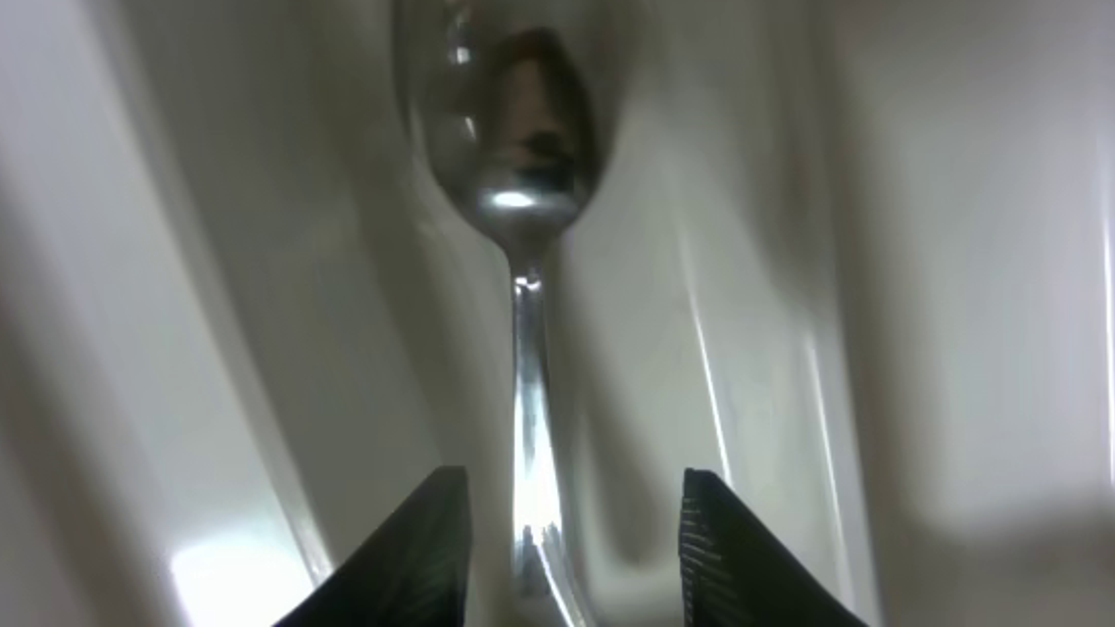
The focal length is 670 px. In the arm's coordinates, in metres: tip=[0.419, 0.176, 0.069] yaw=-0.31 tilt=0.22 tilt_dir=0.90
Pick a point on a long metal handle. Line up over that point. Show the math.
Long metal handle: pixel (548, 593)
Spot straight below the gripper: (546, 331)
Gap right in the image ≈ 0.000 m
Gap up in the image ≈ -0.077 m
Image right, in the arm's axes = (cos(yaw), sin(yaw)) = (cos(-0.31), sin(-0.31)) = (0.952, -0.305)
Image up, in the arm's axes = (-sin(yaw), cos(yaw)) = (0.305, 0.952)
Move = gap right · image right + gap up · image up = 0.000 · (0.952, -0.305) + (-0.077) · (0.305, 0.952) = (-0.023, -0.073) m
Target = tip + move = (0.419, 0.176) + (-0.023, -0.073) = (0.396, 0.103) m
Length of the move = √((-0.023)² + (-0.073)²) = 0.077 m
Lined up to begin with (within 0.02 m)? 0.077 ≥ 0.02, so no
